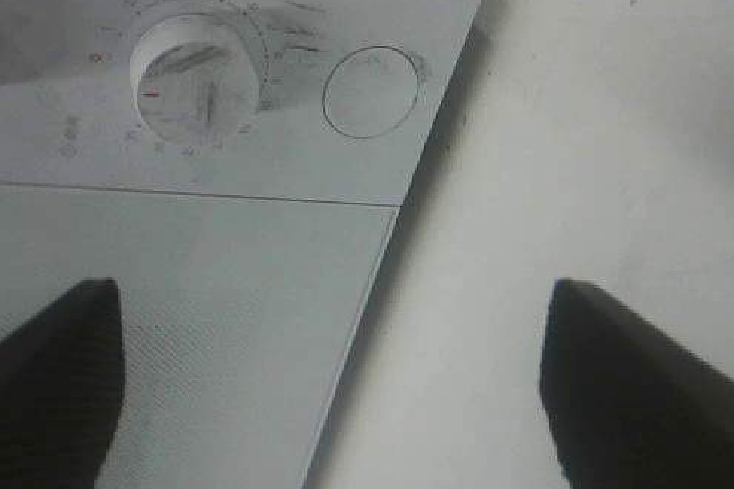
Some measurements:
In the plane at right angles to the fingers, the tool must move to align with the numbered dial at (x=194, y=79) by 3.8 cm left and 1.2 cm up.
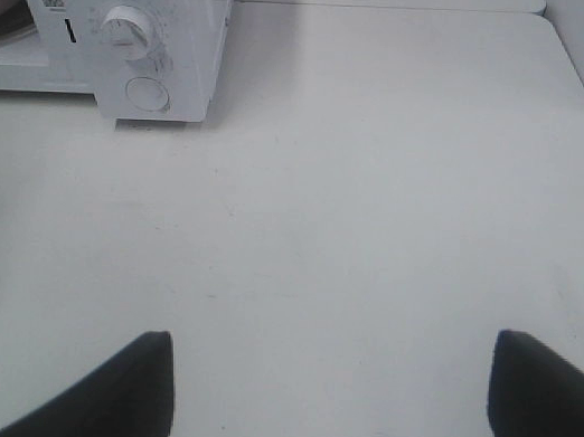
In the plane at right angles to the fingers, the tool must move to align with the round button at (x=147, y=92) by 15.3 cm left and 0.8 cm up.
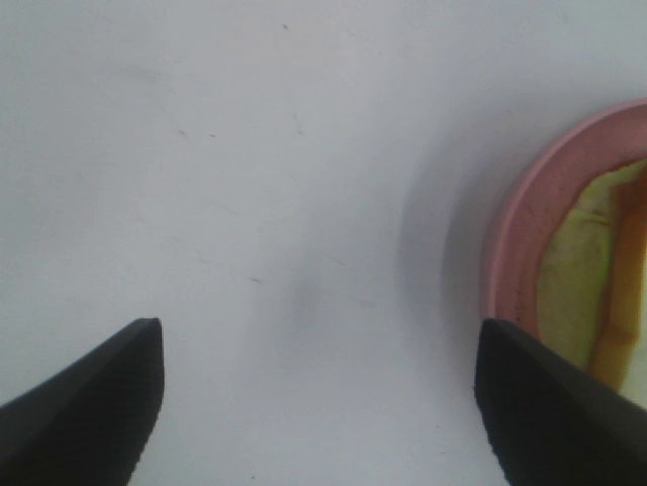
In the plane at right angles to the fingers, the tool must move to align with the pink plate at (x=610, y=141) by 15.3 cm right and 1.7 cm up.
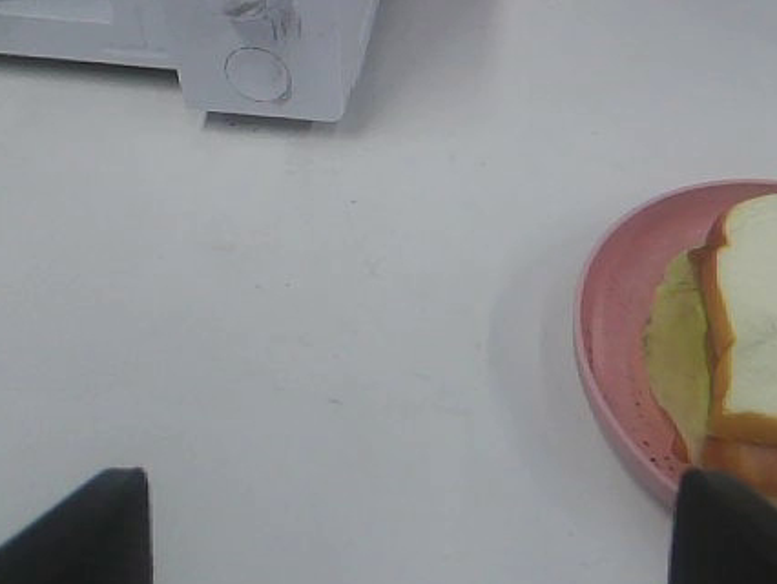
In the plane at right angles to the fingers, the tool must move to align with the round button at (x=256, y=72) by 7.9 cm left and 0.9 cm up.
